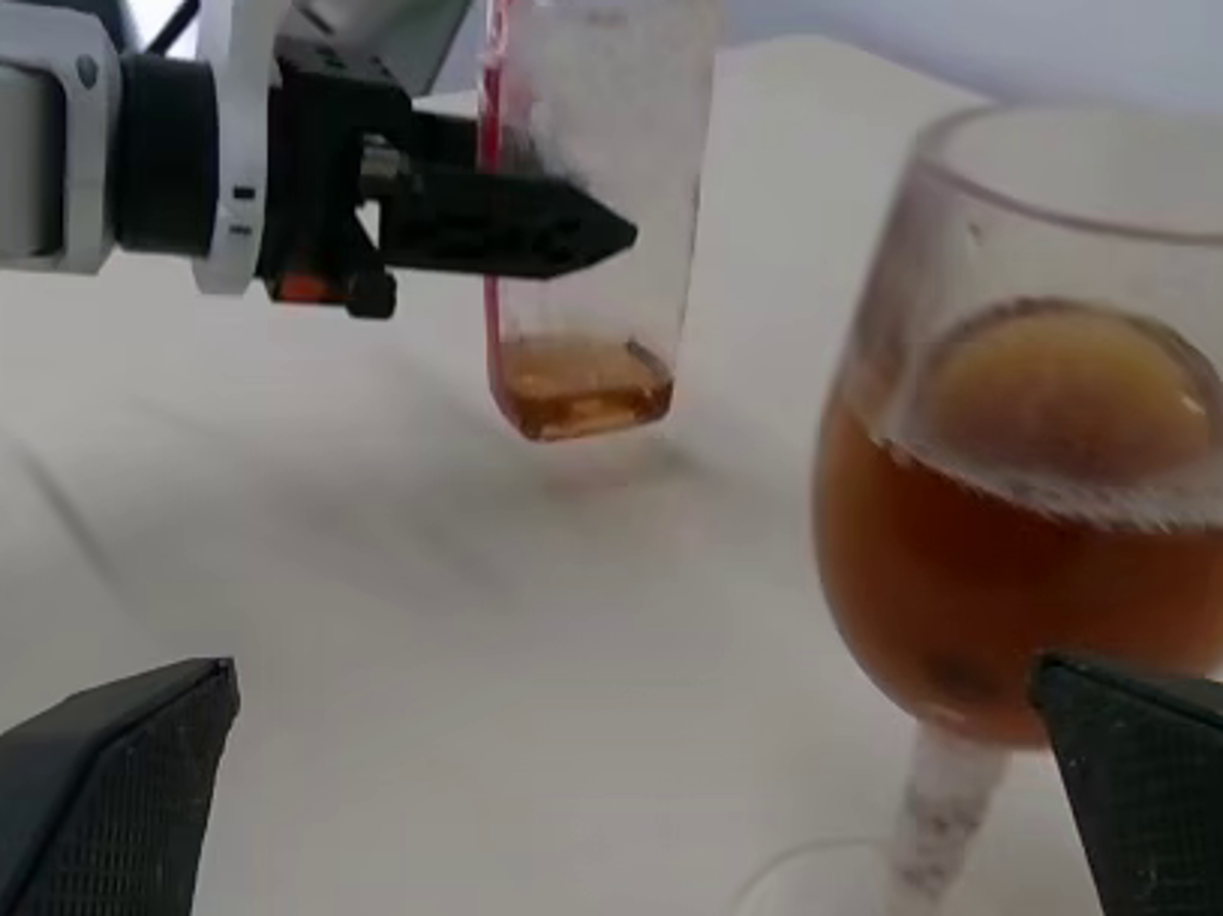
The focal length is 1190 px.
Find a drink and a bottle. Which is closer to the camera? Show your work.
Drink: pixel (563, 388), depth: about 38.9 cm
Bottle: pixel (602, 49), depth: about 32.4 cm
Depths: 32.4 < 38.9
Closer: bottle
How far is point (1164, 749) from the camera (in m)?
0.084
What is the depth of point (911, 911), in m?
0.255
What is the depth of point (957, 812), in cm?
22.8
